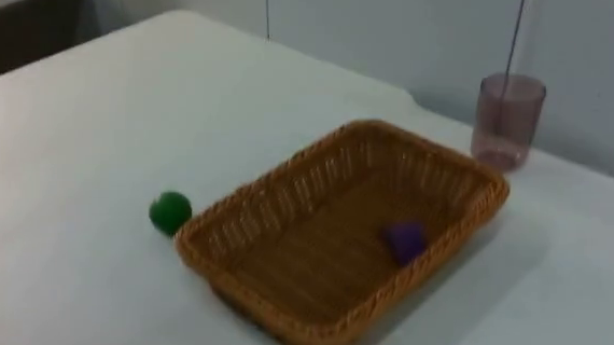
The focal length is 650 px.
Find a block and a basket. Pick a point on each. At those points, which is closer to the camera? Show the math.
Block: at (405, 240), depth ≈ 60.3 cm
Basket: at (303, 337), depth ≈ 50.1 cm
Comparison: 50.1 < 60.3
Closer to the camera: basket
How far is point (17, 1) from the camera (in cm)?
141.4
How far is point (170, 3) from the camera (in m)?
1.22
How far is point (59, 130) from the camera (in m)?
0.83
